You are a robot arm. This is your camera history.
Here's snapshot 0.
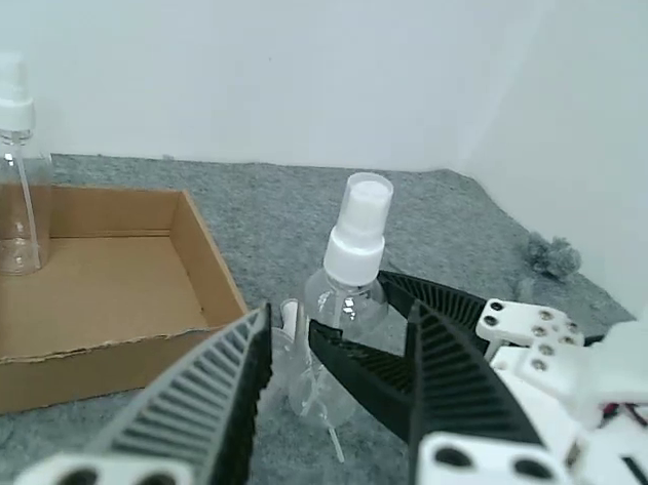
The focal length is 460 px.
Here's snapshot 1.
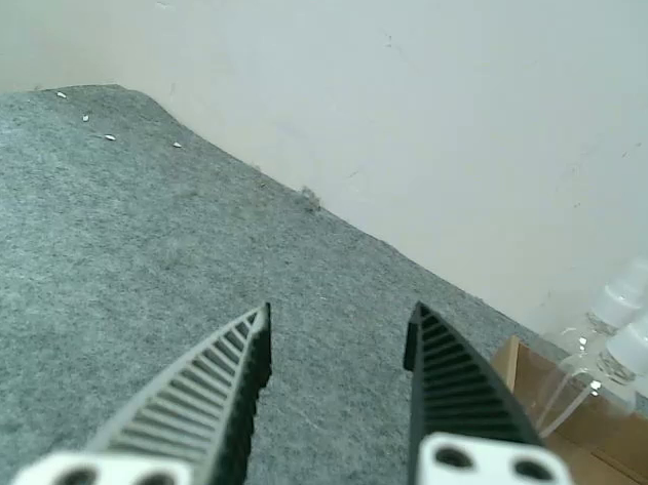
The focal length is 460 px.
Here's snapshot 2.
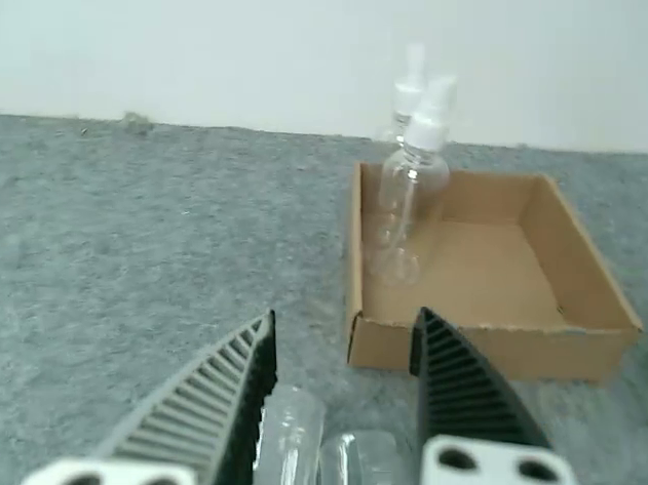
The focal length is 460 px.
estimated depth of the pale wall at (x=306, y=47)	17.3 inches
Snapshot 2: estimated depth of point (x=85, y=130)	17.8 inches
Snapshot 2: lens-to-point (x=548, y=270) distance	13.3 inches
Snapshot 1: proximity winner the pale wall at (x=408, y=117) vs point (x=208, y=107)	the pale wall at (x=408, y=117)
